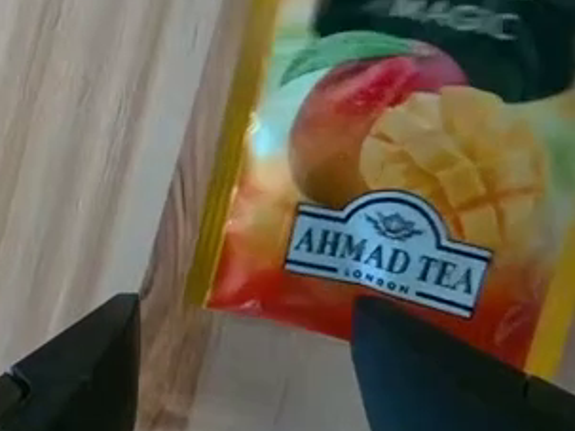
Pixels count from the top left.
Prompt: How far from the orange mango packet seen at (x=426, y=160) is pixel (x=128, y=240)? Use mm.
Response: 52 millimetres

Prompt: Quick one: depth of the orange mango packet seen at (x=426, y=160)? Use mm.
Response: 94 millimetres

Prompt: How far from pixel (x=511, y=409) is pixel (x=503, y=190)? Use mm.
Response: 35 millimetres

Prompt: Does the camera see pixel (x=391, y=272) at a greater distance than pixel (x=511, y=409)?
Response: yes

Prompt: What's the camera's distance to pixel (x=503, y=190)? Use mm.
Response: 95 millimetres

